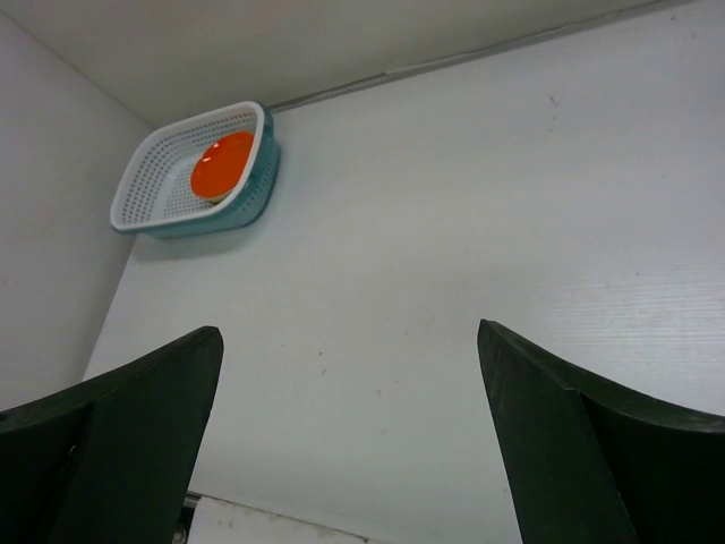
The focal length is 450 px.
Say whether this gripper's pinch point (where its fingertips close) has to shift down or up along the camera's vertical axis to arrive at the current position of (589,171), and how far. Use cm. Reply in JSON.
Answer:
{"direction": "up", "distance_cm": 14.7}

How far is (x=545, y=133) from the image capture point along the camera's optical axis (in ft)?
1.959

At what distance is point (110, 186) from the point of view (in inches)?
37.55

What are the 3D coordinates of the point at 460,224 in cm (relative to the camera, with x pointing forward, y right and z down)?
(59.9, 12.8, -6.7)

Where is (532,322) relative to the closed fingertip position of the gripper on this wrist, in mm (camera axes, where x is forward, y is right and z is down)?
(355, 195, 34)

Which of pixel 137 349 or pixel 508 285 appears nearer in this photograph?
pixel 508 285

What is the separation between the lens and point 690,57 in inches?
21.57

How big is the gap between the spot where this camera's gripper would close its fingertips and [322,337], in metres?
0.486

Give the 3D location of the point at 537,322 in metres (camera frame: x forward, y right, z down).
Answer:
(0.502, 0.194, 0.053)

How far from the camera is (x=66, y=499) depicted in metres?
0.072

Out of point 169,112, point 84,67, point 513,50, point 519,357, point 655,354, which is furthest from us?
point 169,112

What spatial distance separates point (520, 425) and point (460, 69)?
71.7cm

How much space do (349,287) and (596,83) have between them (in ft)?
1.421

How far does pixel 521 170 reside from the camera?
0.591 meters

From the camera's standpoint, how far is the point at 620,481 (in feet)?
0.219

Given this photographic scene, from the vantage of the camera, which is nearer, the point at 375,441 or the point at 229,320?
the point at 375,441

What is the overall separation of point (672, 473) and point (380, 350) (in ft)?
1.732

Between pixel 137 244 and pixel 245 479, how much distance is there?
574 mm

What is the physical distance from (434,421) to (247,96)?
0.748 m

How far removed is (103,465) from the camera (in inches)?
3.24

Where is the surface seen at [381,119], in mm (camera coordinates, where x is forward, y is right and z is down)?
(752, 28, -261)

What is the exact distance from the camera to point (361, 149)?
2.438ft

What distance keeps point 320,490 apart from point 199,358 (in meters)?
0.472

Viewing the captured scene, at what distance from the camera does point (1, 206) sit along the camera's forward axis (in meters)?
0.771

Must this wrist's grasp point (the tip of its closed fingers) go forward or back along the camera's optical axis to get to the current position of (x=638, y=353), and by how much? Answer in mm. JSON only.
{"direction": "forward", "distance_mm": 298}

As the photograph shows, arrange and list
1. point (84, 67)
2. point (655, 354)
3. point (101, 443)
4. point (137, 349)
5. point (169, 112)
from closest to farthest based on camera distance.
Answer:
1. point (101, 443)
2. point (655, 354)
3. point (137, 349)
4. point (84, 67)
5. point (169, 112)

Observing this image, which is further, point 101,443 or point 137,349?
point 137,349
